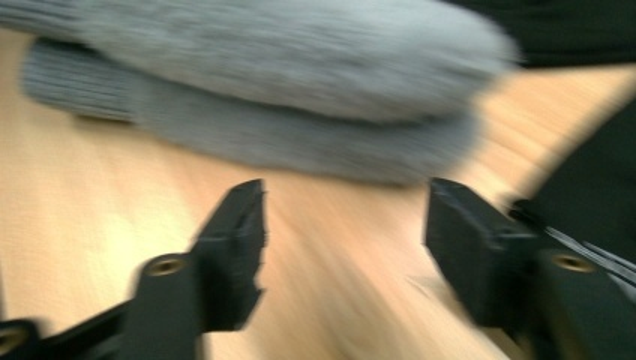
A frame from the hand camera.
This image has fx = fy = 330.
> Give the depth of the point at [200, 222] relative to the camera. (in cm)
Roughly 15.1 centimeters.
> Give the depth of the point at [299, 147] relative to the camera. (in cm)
Roughly 15.1 centimeters.
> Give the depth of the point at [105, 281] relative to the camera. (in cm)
Roughly 13.8 centimeters.
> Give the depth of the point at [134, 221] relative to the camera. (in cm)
Roughly 15.2 centimeters.
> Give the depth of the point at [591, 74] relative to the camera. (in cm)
Roughly 19.1 centimeters.
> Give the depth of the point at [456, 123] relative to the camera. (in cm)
Roughly 14.0 centimeters.
